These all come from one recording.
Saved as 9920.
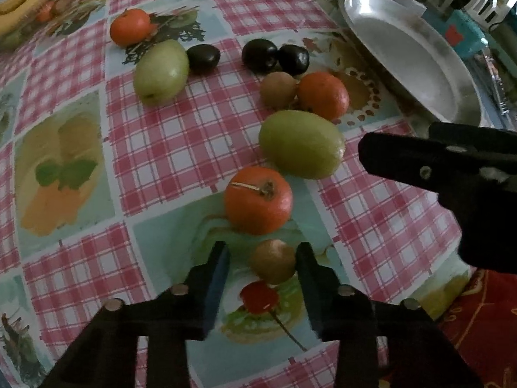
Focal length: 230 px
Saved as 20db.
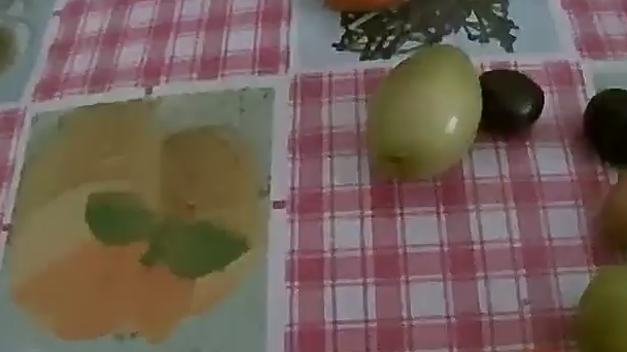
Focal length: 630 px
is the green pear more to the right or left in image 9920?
left
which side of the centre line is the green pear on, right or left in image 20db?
right
